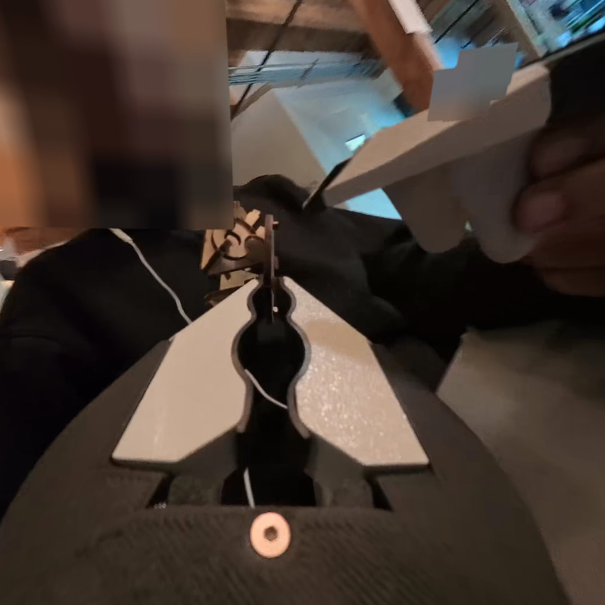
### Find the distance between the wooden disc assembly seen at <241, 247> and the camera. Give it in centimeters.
13.7 centimeters

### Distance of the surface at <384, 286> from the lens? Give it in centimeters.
43.9 centimeters

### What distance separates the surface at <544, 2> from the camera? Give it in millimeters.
5152 millimeters

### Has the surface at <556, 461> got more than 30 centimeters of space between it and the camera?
No

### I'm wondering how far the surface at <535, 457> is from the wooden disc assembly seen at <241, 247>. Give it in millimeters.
173 millimeters

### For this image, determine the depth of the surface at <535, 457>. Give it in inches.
6.7 inches

